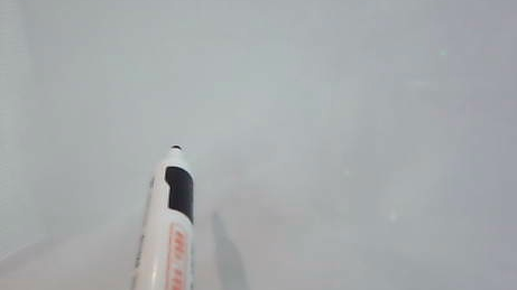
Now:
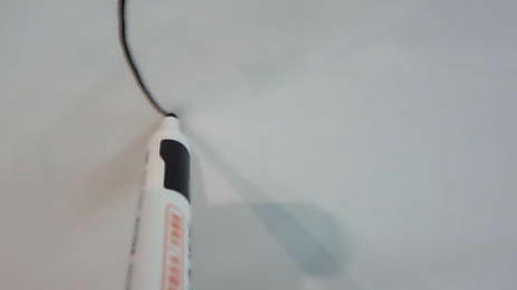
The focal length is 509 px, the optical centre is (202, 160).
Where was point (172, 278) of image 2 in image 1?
moved
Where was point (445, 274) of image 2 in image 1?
out of view
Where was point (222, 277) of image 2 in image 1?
out of view
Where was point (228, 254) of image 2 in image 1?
out of view
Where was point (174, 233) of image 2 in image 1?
moved
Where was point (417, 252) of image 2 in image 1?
out of view
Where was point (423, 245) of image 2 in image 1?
out of view
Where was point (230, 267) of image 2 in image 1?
out of view
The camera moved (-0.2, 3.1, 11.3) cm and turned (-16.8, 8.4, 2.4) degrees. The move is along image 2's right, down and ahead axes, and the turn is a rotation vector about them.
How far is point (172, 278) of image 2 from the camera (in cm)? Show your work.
Same point in image 1: it moved, so can't triangulate
Depth by eye ≈ 11.6 cm
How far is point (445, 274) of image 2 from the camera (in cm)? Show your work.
Same point in image 1: out of view, so can't triangulate
Depth by eye ≈ 17.3 cm
